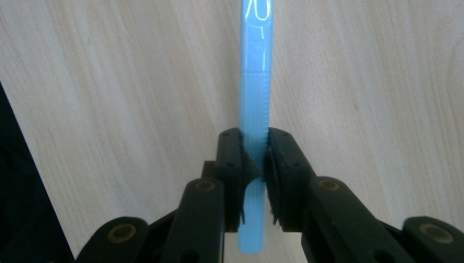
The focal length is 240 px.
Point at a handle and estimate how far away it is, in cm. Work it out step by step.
Location: (254, 82)
Edge pixels: (239, 126), (268, 127)
Apparent size = sqrt((268 - 239)^2 + (127 - 126)^2) = 29 px
Physical size: about 1.1 cm
Distance = focal length * physical size / apparent size = 240 * 1.1 / 29 = 9.1 cm
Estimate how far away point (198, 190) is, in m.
0.068
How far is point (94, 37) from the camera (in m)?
0.132
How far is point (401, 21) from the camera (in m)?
0.126
